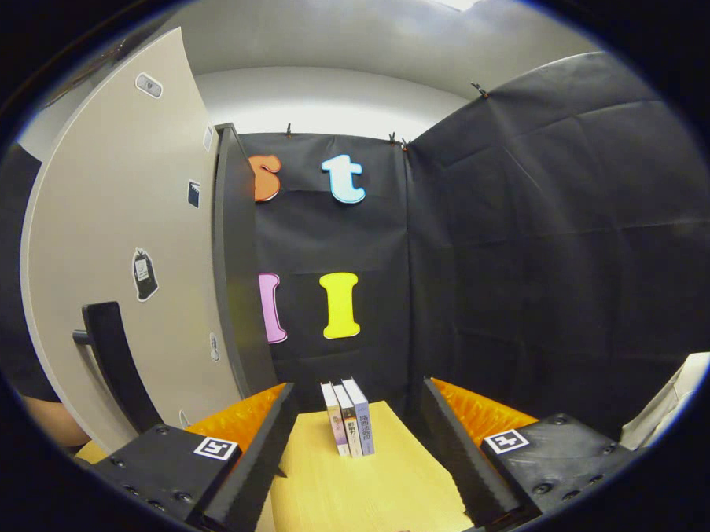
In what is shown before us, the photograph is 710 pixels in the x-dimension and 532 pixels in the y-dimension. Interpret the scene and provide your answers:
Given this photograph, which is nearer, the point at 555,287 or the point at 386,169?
the point at 555,287

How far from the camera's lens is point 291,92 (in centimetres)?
109.4

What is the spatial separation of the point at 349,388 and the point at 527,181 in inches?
29.60

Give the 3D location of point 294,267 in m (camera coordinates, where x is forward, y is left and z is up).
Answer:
(0.935, 0.229, -0.006)

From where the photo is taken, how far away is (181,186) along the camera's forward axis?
0.245 m

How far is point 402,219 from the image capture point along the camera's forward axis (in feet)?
3.541

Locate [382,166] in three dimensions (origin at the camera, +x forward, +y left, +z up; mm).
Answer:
(1077, -126, 518)

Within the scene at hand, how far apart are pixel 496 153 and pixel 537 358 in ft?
2.091

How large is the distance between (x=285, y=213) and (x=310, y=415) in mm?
855

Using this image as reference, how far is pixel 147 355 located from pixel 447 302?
884 mm

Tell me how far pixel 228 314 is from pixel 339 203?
2.470 feet

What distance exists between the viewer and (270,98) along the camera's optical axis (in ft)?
3.459

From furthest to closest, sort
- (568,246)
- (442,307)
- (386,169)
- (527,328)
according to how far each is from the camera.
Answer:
(386,169), (442,307), (527,328), (568,246)

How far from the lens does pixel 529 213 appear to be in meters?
0.505

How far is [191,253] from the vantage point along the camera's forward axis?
278 millimetres

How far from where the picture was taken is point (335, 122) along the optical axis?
1.054 m

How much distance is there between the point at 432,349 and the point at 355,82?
1.772 meters

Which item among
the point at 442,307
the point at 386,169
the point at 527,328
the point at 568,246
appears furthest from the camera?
the point at 386,169

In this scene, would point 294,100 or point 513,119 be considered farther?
point 294,100

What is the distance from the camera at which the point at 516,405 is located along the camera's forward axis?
506mm

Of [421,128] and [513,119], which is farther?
[421,128]

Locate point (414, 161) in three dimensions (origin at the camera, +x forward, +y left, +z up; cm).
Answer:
(100.3, -26.2, 52.3)

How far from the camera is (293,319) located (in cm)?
92.8
